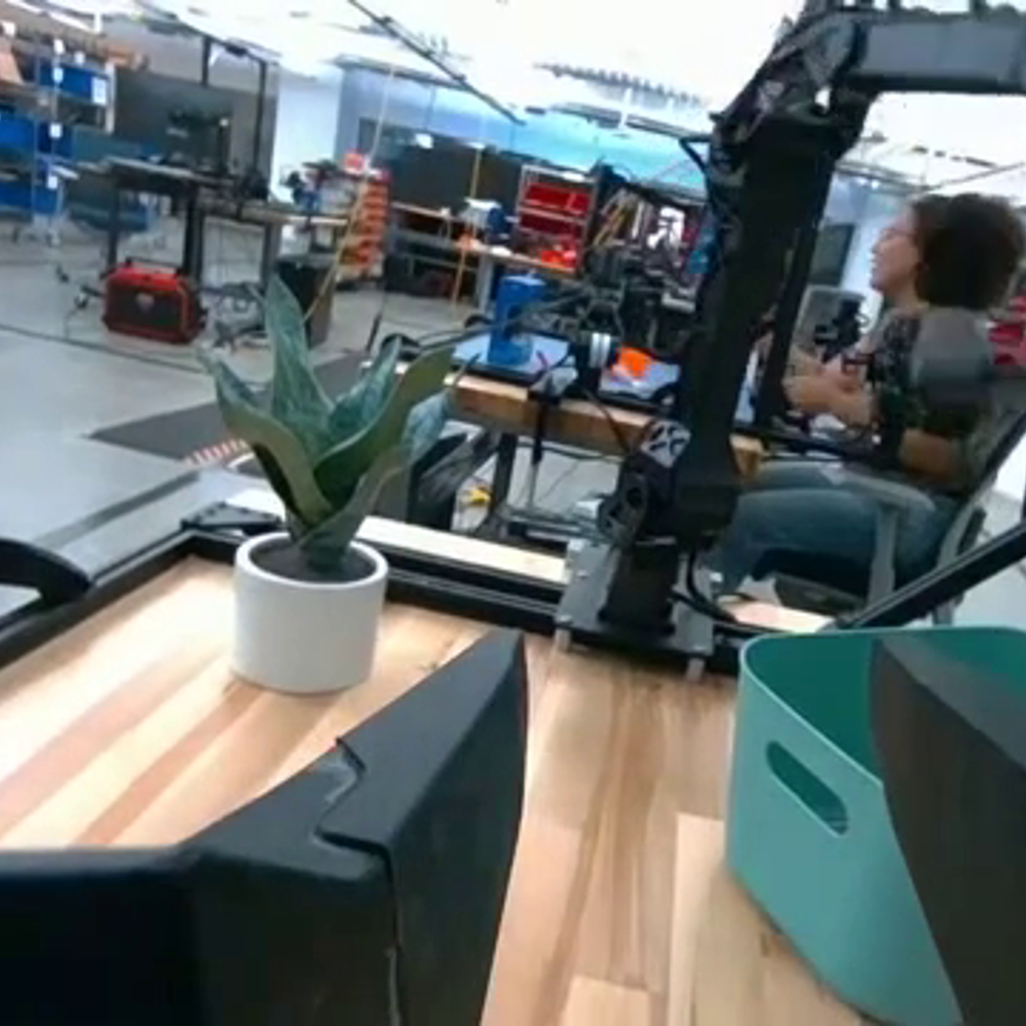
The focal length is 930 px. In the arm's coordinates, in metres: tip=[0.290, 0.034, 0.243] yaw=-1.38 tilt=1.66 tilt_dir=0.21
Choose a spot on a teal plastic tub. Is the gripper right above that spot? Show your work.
Teal plastic tub: at (813, 850)
Where the gripper would land: below the picture
Gap right in the picture: about 0.112 m
Gap up in the picture: about 0.279 m
Picture right, in the arm's axes = (cos(yaw), sin(yaw)) = (cos(-1.38), sin(-1.38)) = (0.190, -0.982)
Picture up, in the arm's axes = (-sin(yaw), cos(yaw)) = (0.982, 0.190)
Move = gap right * picture right + gap up * picture up = 0.112 * (0.190, -0.982) + 0.279 * (0.982, 0.190) = (0.295, -0.057) m
Goal = tip + move = (0.290, 0.034) + (0.295, -0.057) = (0.585, -0.023) m
Length of the move = sqrt(0.295^2 + (-0.057)^2) = 0.300 m
Lined up (within 0.02 m)? 0.300 >= 0.02, so no
